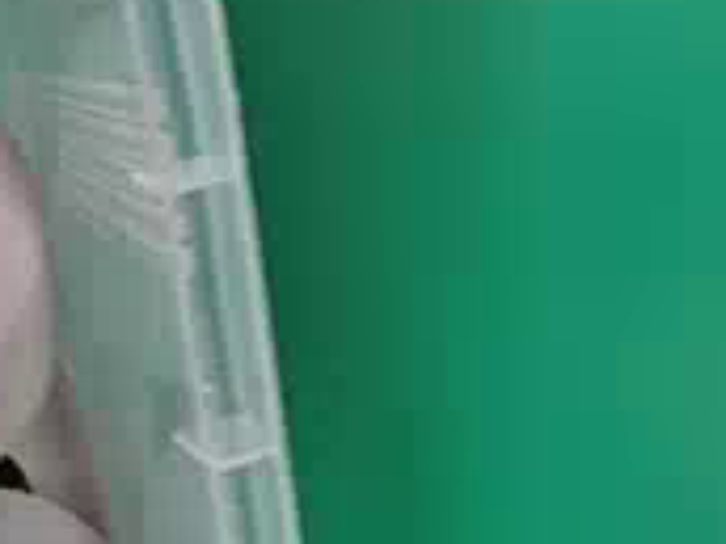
pixel [162, 529] camera distance ... 18 centimeters
pixel [635, 280] z-depth ... 40 centimeters
pixel [559, 272] minus pixel [141, 69] depth ... 25 centimeters
sensor-to-pixel [466, 86] distance ... 33 centimeters
pixel [656, 444] depth from viewpoint ... 43 centimeters
estimated 3D distance, pixel [141, 69] to pixel [432, 440] ... 26 centimeters
range pixel [635, 280] to pixel [559, 272] ... 4 centimeters
estimated depth of pixel [432, 440] ... 36 centimeters
